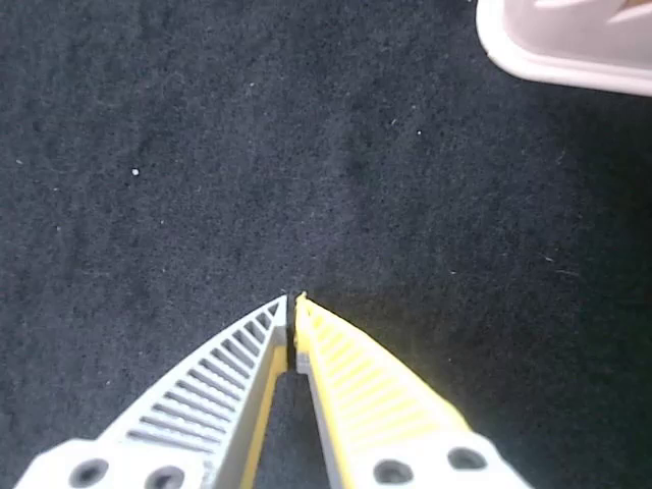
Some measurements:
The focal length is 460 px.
Question: The spot at (237,349) — depth?
Answer: Roughly 10.6 cm

Question: Compute the depth of the spot at (363,133) in camera coordinates.
Answer: Roughly 14.0 cm

Question: What is the depth value of the spot at (123,354)?
Answer: Roughly 14.3 cm

Question: please estimate depth for the spot at (473,271)
Answer: Roughly 13.2 cm

Question: Find the distance between the spot at (329,331) and the camera.
Answer: Roughly 11.2 cm

